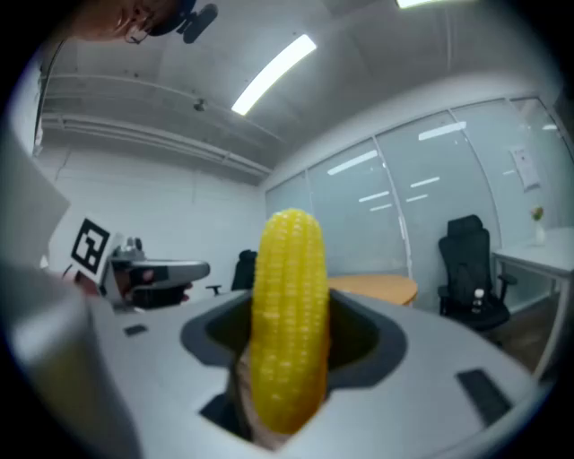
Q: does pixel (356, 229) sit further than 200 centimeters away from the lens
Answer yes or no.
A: No
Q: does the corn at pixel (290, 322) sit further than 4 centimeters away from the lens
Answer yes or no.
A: Yes
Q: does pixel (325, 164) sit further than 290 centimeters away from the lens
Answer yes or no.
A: No
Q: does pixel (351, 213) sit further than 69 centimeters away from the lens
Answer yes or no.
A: Yes
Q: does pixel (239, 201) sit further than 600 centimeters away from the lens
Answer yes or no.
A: No
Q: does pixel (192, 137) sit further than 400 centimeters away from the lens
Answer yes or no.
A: No
